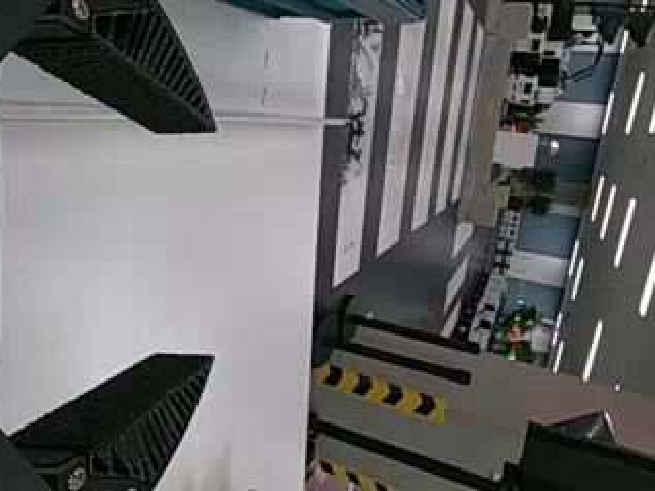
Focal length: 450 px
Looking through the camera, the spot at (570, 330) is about 1074 cm away.
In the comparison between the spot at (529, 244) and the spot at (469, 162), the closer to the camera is the spot at (469, 162).
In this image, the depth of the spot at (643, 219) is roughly 630 cm.
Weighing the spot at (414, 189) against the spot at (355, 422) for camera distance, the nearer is the spot at (355, 422).
